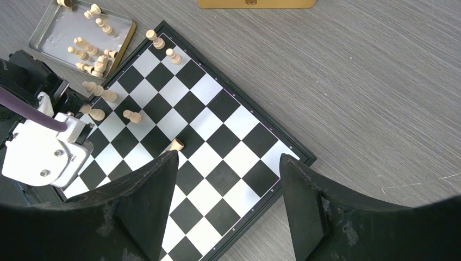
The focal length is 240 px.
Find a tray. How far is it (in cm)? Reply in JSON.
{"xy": [64, 24], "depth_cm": 44.4}
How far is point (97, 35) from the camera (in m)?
0.424
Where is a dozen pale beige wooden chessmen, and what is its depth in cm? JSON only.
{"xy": [157, 41], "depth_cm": 36.0}
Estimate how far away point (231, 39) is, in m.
0.372
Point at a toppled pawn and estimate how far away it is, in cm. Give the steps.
Location: (175, 57)
Endpoints: (166, 50), (179, 63)
Size in the image = √((179 - 166)² + (63 - 50)²) = 18 px
True size ≈ 2.7 cm
Depth = focal length · true size / size in the image = 240 · 2.7 / 18 = 36.0 cm
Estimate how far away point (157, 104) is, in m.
0.353
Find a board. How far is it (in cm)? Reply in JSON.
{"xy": [195, 109], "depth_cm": 34.0}
